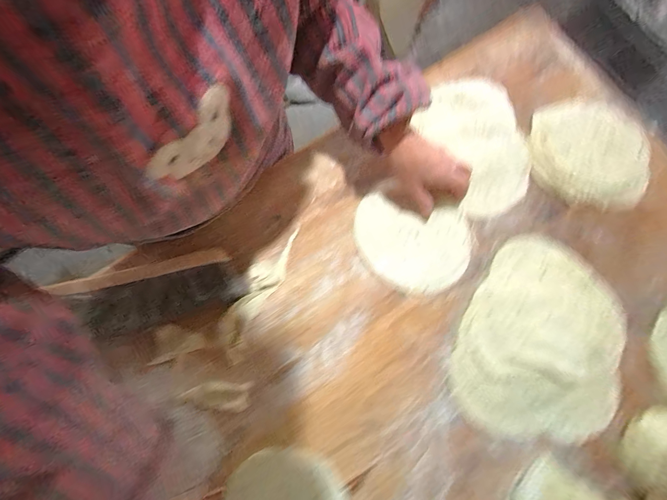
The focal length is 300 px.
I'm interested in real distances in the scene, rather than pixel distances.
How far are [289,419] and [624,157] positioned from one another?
627 millimetres

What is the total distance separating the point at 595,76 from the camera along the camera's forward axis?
0.517 meters

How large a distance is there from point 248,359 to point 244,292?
9.1 cm

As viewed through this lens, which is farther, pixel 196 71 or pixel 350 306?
pixel 350 306

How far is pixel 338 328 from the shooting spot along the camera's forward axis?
414 mm

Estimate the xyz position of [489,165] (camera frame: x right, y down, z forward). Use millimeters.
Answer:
(242, -131, 460)

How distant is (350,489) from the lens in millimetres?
374

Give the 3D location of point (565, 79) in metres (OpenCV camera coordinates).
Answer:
(0.391, -0.288, 0.500)

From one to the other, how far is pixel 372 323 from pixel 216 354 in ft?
0.707

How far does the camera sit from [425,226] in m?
0.438

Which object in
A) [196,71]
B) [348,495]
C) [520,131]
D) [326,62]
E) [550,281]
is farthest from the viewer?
[520,131]

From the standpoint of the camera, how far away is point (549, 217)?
452 millimetres

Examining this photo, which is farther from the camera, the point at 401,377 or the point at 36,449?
the point at 401,377

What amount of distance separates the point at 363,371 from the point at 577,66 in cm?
62.3

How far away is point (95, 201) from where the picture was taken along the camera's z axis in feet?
0.661

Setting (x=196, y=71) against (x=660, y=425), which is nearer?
(x=196, y=71)

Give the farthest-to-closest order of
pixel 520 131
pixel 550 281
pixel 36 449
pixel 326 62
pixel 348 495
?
pixel 520 131 > pixel 550 281 > pixel 348 495 > pixel 326 62 > pixel 36 449

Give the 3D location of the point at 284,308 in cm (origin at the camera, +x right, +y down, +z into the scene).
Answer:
(-6.8, 8.2, 41.5)

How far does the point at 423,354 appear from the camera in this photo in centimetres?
40.8

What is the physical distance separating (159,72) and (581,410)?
56.8 cm

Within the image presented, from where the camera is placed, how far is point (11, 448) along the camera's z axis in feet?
0.652

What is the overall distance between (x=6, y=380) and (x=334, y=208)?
36.3 centimetres

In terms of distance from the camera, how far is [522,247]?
0.436 m
